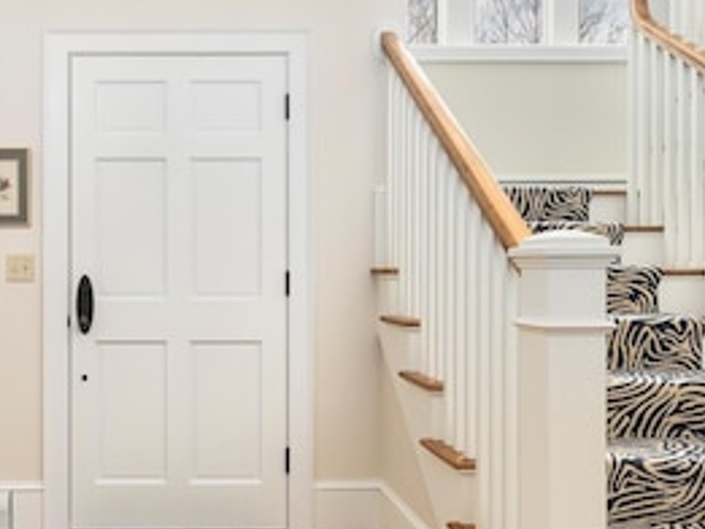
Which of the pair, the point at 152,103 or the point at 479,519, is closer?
the point at 479,519

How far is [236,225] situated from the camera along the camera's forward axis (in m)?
2.97

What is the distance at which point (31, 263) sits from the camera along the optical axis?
2731 millimetres

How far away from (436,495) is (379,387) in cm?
83

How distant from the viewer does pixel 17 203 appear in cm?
273

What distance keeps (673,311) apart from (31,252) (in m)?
2.46

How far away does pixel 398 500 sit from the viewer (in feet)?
9.11

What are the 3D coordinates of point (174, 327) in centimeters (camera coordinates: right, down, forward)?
(-76, 26, 287)

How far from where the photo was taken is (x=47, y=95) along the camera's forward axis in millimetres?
2771

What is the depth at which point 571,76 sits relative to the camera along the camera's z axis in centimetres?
378

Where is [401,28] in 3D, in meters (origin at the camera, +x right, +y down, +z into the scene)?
(0.15, -0.97, 3.19)

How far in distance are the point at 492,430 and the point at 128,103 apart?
192cm

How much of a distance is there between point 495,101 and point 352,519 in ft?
6.76

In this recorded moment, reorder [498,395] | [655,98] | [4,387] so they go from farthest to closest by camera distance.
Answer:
[655,98] > [4,387] > [498,395]

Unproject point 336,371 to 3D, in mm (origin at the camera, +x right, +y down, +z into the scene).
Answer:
(-100, 453, 3034)

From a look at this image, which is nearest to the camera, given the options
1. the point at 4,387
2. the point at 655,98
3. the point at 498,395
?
the point at 498,395

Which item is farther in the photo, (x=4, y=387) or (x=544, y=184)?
(x=544, y=184)

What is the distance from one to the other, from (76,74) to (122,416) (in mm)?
1441

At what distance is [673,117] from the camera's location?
327cm

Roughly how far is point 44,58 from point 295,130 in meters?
1.08

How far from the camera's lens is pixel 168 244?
2.88m

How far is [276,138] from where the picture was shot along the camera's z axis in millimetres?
3028

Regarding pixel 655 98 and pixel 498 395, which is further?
pixel 655 98
